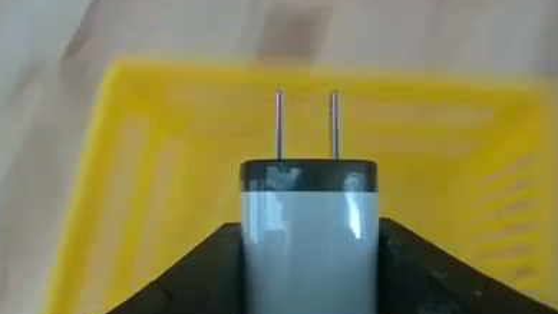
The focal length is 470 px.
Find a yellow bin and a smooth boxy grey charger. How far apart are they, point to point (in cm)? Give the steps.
Yellow bin: at (462, 141), depth ≈ 16.7 cm
Smooth boxy grey charger: at (310, 202), depth ≈ 9.0 cm
Gap in the image plane ≈ 6.4 cm
Depth gap = 16.7 − 9.0 = 7.7 cm
Distance = √(gap in the image plane² + depth gap²) = √(6.4² + 7.7²) = 10.0 cm
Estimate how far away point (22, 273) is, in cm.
21.9
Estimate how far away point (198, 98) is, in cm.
17.2
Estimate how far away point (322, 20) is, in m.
0.22
